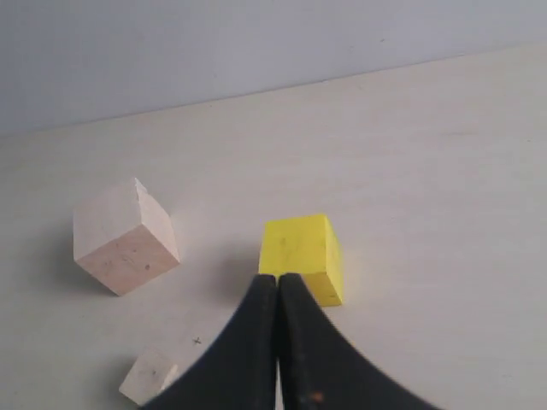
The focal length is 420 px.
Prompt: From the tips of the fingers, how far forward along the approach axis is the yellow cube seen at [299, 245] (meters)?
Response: The yellow cube seen at [299, 245] is 0.227 meters ahead.

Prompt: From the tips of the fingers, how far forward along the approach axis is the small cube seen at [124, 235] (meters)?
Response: The small cube seen at [124, 235] is 0.282 meters ahead.

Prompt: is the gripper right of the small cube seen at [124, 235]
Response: Yes.

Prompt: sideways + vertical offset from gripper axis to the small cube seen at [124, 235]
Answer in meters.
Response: The alignment correction needed for the small cube seen at [124, 235] in the gripper frame is 0.146 meters left and 0.118 meters down.

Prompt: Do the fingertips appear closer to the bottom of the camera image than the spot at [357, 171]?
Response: Yes.

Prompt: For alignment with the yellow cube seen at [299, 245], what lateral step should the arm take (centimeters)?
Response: Probably 2.5 centimeters right.

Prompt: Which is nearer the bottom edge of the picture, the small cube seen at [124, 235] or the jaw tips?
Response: The jaw tips are closer to the bottom edge than the small cube seen at [124, 235].

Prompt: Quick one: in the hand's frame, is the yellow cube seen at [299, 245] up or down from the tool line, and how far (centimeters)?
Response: In the gripper's frame, the vertical correction needed to align with the yellow cube seen at [299, 245] is 10.2 centimeters down.

